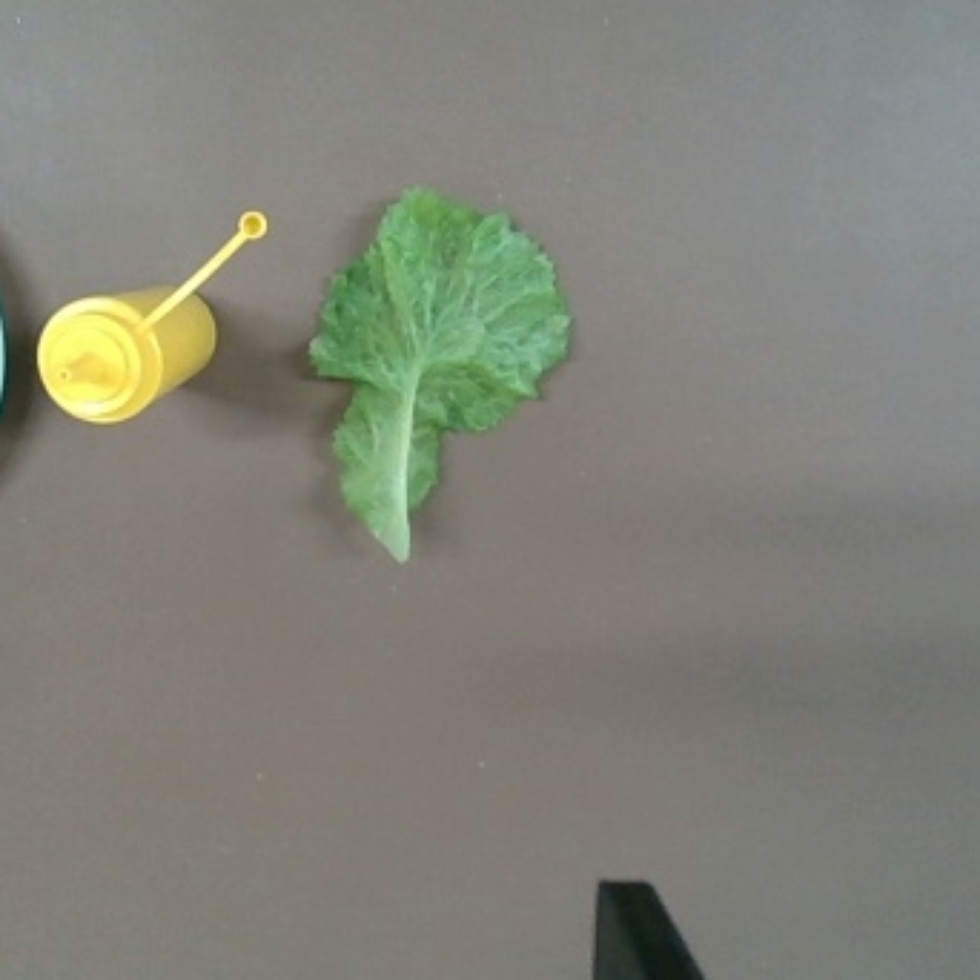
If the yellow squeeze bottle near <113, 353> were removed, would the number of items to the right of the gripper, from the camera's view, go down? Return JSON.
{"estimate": "no"}
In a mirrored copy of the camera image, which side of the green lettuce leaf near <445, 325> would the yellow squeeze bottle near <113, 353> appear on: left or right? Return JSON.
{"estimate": "right"}
